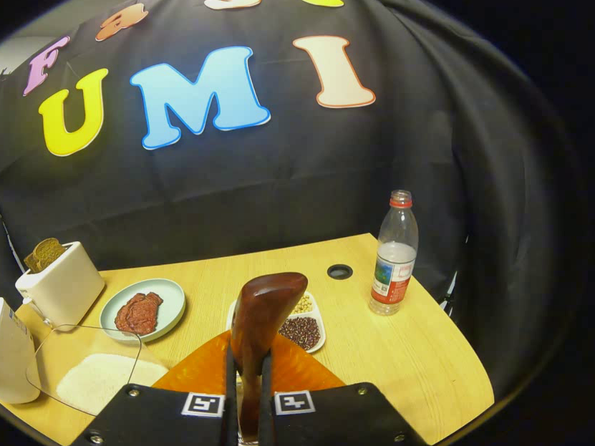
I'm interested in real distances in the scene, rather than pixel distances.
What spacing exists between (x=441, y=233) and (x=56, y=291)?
3.271 feet

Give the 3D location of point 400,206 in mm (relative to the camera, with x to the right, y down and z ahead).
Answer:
(139, -26, 286)

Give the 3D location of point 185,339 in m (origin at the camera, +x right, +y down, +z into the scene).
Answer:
(-0.183, 0.230, 0.315)

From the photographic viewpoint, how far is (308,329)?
1.076 feet

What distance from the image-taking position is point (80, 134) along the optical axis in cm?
40.4

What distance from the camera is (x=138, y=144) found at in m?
0.486

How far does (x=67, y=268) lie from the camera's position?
1.022ft

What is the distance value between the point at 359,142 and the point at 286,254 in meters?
0.399

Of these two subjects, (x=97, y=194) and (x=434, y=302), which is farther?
(x=97, y=194)

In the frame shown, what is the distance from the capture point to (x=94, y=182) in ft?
1.583

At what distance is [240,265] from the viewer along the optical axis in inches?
21.55

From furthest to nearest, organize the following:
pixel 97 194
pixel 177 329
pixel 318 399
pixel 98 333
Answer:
pixel 97 194 → pixel 177 329 → pixel 98 333 → pixel 318 399

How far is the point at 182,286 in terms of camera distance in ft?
1.535

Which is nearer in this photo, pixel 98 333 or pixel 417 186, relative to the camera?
pixel 98 333

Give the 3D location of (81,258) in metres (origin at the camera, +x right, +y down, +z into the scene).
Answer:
(-0.518, 0.094, 0.369)

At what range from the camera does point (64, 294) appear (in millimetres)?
278

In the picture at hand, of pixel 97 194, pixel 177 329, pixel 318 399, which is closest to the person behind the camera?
pixel 318 399

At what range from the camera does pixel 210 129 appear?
1.703 feet

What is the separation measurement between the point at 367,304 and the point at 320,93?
0.574 meters

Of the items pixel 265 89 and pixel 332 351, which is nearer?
pixel 332 351

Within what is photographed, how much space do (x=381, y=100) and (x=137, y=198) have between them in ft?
2.565

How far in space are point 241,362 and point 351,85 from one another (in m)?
0.698

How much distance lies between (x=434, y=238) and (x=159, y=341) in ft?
2.458
